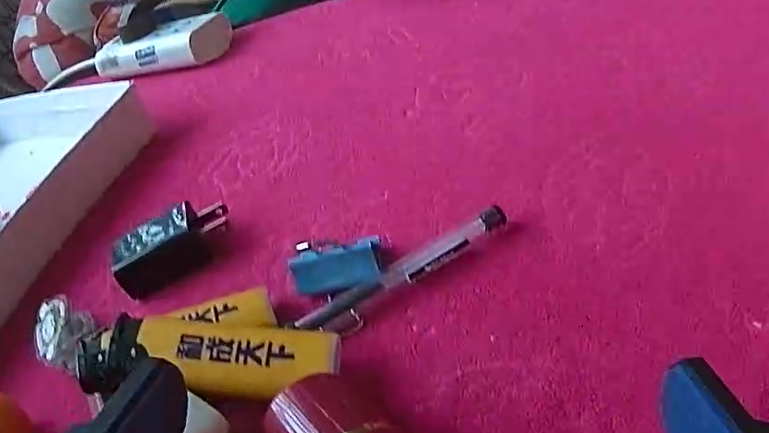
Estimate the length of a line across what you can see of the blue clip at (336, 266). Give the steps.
Actual span ≈ 3.4 cm
Opposite edges: (289, 271), (379, 263)
Span in the image = √((379 - 289)² + (271 - 263)²) = 90 px
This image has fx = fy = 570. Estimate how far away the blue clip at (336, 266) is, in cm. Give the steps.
Depth = focal length × actual span / span in the image = 570 × 3.4 / 90 = 21.5 cm
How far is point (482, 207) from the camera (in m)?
0.22
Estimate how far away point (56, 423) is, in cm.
18.6
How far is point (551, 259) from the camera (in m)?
0.20
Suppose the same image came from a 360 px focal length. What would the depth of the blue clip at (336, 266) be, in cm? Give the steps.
Depth = focal length × actual span / span in the image = 360 × 3.4 / 90 = 13.6 cm
